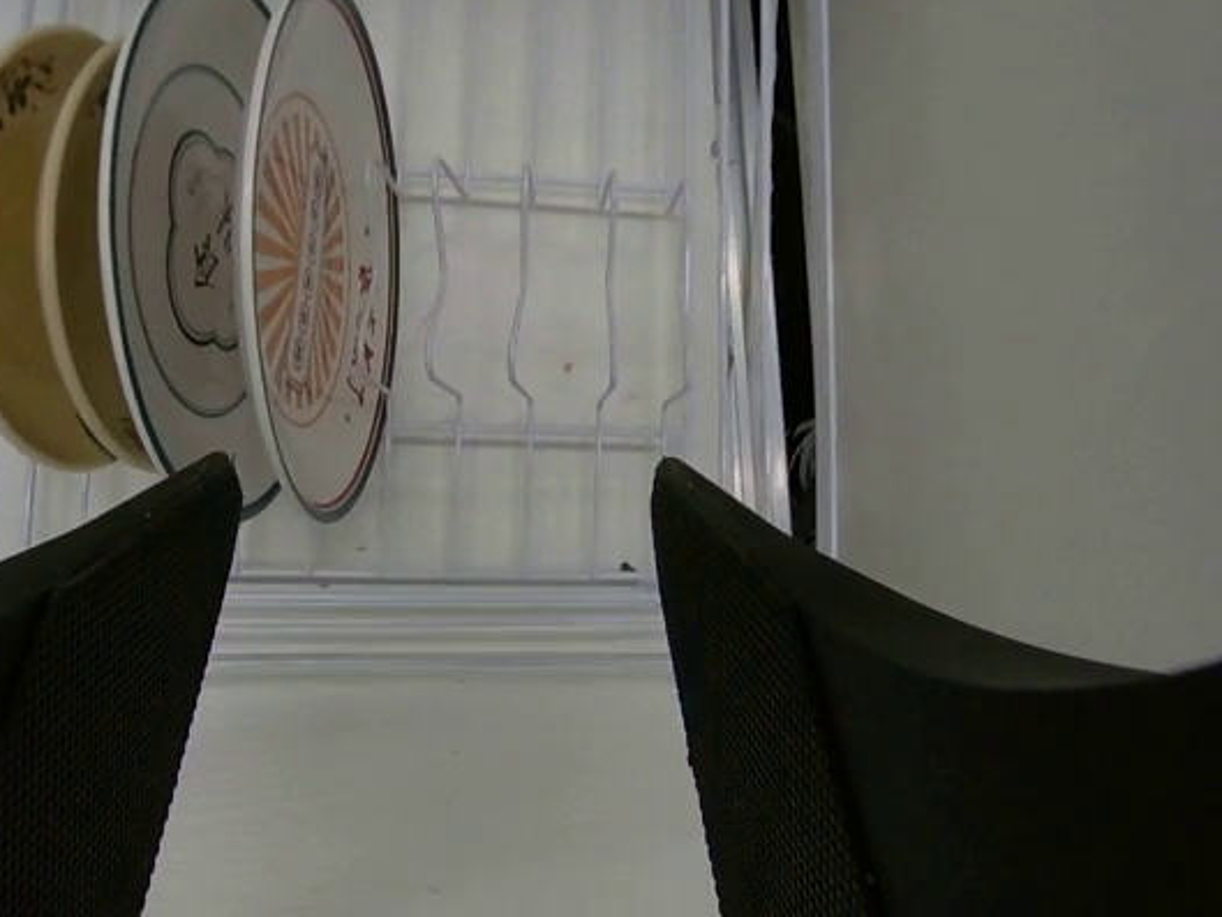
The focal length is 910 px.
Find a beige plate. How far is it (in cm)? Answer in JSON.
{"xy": [3, 130], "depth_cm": 27.3}
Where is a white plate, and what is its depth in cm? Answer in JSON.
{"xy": [322, 236], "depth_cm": 32.5}
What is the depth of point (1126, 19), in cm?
28.3
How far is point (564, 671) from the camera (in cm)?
40.8
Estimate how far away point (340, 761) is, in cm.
38.9
